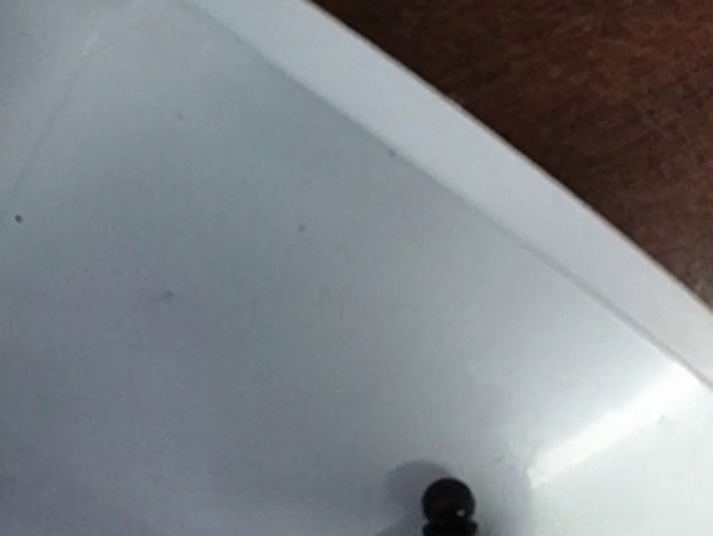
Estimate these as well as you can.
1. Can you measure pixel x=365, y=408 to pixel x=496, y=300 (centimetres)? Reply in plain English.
The direct distance between pixel x=365, y=408 and pixel x=496, y=300 works out to 2.5 centimetres.
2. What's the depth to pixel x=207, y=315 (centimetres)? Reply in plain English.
From the viewpoint of this photo, pixel x=207, y=315 is 9.1 centimetres away.
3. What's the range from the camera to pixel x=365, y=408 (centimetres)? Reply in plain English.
Pixel x=365, y=408 has a depth from the camera of 9.3 centimetres.
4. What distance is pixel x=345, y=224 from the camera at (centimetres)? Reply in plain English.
The depth of pixel x=345, y=224 is 8.8 centimetres.
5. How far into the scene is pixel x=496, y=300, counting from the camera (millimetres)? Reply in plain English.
Looking through the camera, pixel x=496, y=300 is about 90 millimetres away.
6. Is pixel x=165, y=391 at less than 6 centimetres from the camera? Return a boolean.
False
